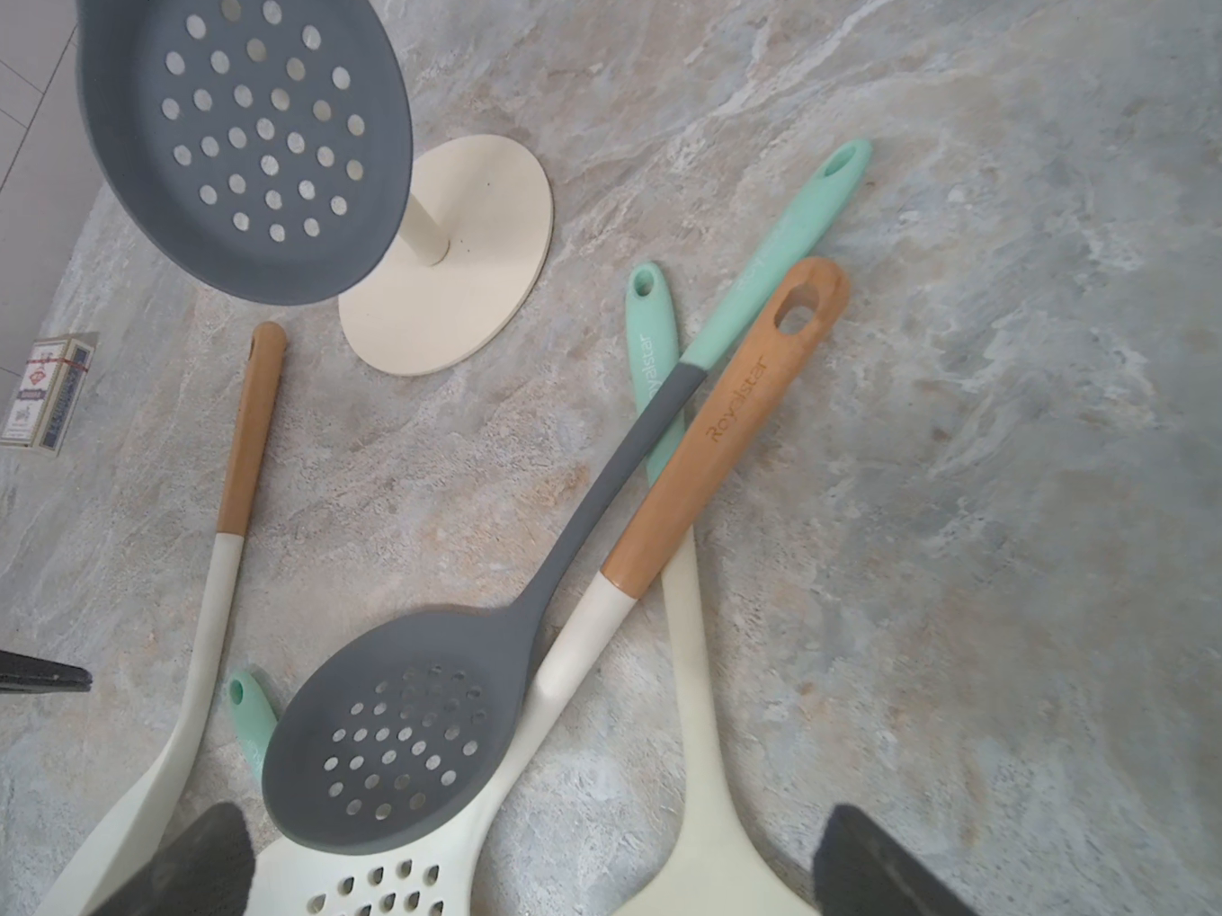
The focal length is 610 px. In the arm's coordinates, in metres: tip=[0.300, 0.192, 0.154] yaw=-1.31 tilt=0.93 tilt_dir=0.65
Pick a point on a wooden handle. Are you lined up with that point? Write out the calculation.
Wooden handle: at (774, 352)
Going straight down, the gripper lands at: (710, 780)
Offset right in the picture ≈ 0.042 m
Offset up in the picture ≈ 0.126 m
Picture right, in the arm's axes = (cos(yaw), sin(yaw)) = (cos(-1.31), sin(-1.31)) = (0.258, -0.966)
Picture up, in the arm's axes = (-sin(yaw), cos(yaw)) = (0.966, 0.258)
Move = offset right * picture right + offset up * picture up = 0.042 * (0.258, -0.966) + 0.126 * (0.966, 0.258) = (0.133, -0.008) m
Target = tip + move = (0.300, 0.192) + (0.133, -0.008) = (0.433, 0.184) m
Distance to move = sqrt(0.133^2 + (-0.008)^2) = 0.133 m
Lined up (within 0.02 m)? 0.133 >= 0.02, so no
